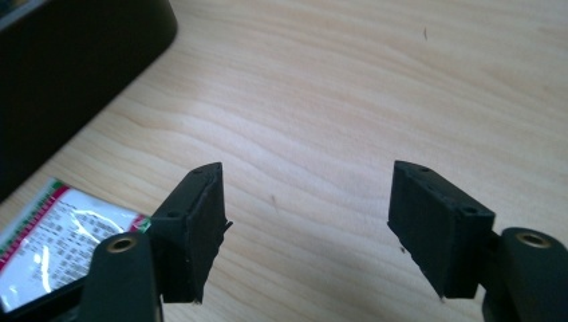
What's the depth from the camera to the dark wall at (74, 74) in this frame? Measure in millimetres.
162 millimetres.
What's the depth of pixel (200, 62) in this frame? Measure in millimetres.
203 millimetres.
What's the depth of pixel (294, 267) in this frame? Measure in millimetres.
130 millimetres.
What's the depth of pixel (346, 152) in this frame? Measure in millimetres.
158 millimetres.
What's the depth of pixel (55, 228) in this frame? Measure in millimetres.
141 millimetres.
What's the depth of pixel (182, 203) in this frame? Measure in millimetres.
74 millimetres.
